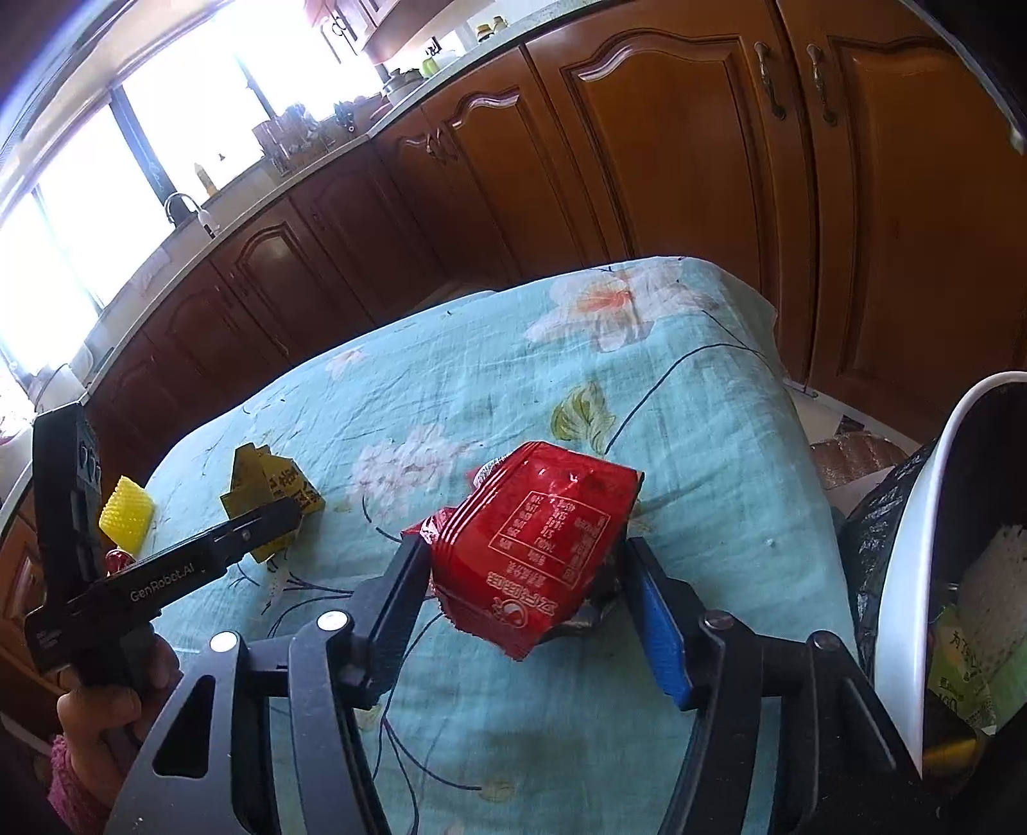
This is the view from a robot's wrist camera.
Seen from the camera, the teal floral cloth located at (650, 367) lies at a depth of 167 mm.
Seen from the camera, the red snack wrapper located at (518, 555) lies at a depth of 103 mm.
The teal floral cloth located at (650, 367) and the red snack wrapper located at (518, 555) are 107 mm apart.
